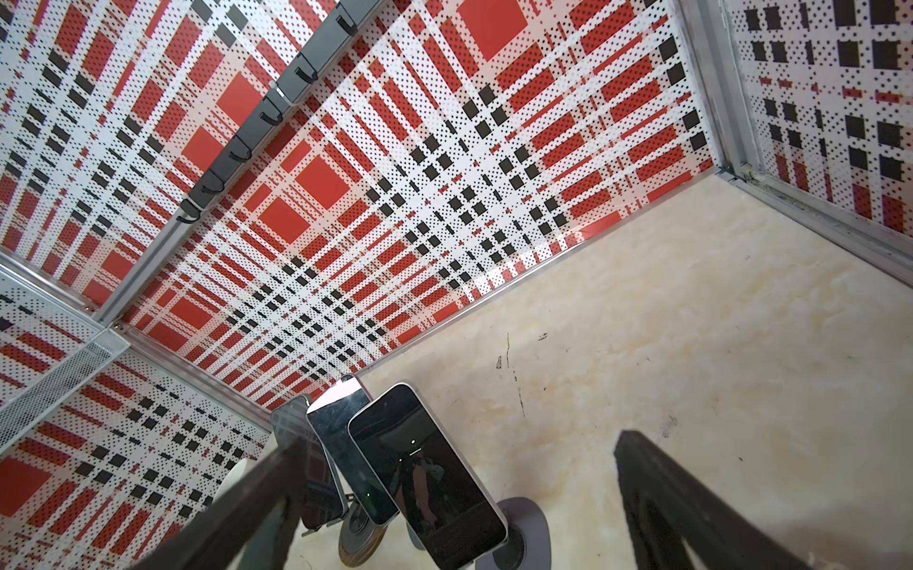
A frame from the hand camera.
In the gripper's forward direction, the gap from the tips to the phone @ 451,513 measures 9.3 centimeters.
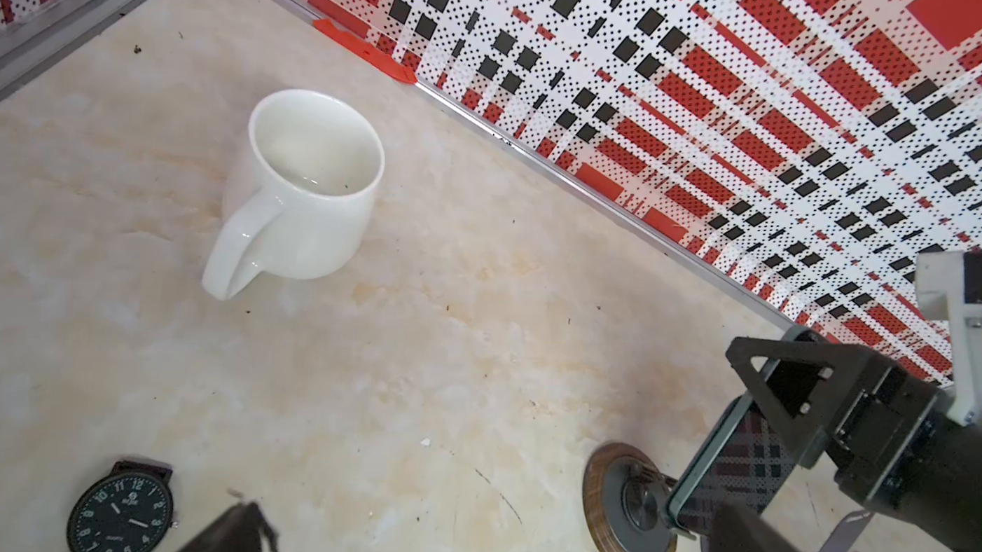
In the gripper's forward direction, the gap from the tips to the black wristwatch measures 8.3 centimeters.
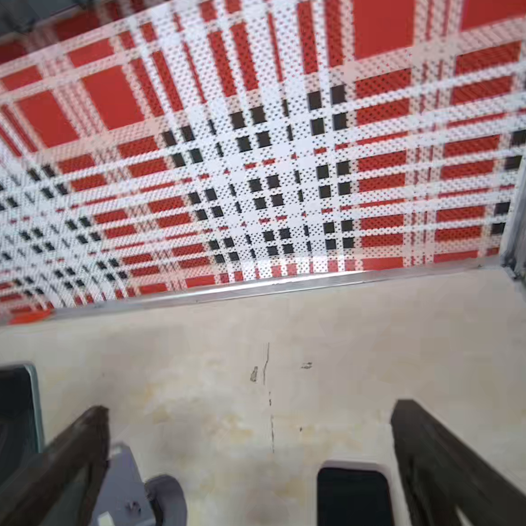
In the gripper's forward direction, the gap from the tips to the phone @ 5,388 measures 16.4 centimeters.
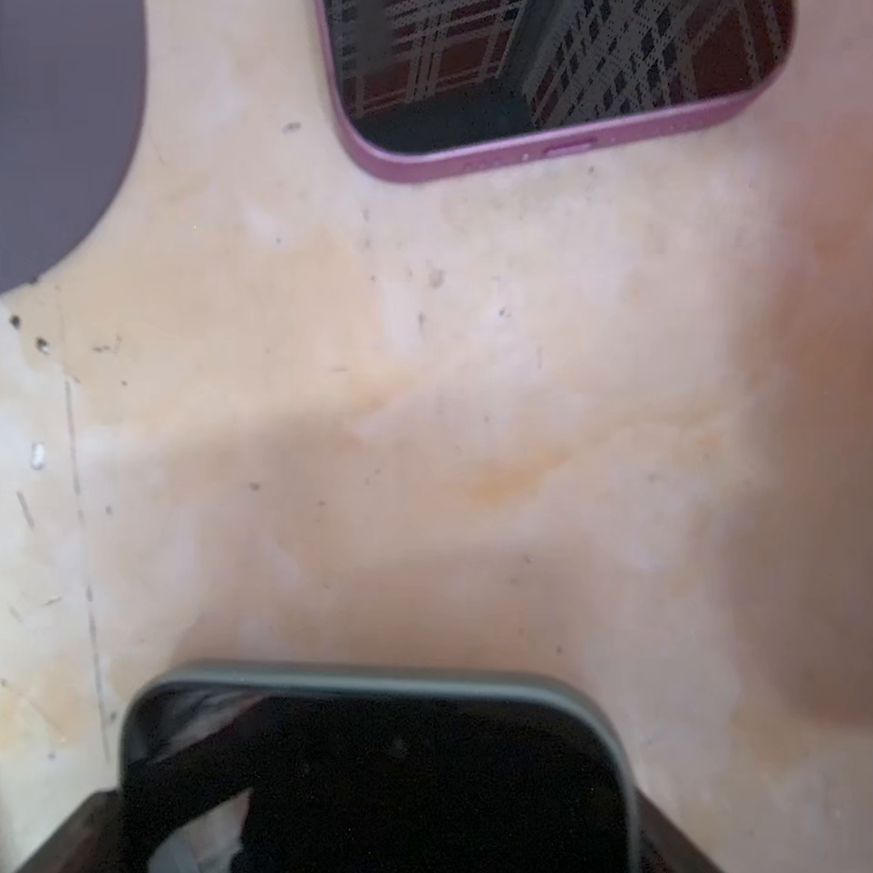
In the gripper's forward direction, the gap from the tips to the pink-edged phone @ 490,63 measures 5.5 centimeters.
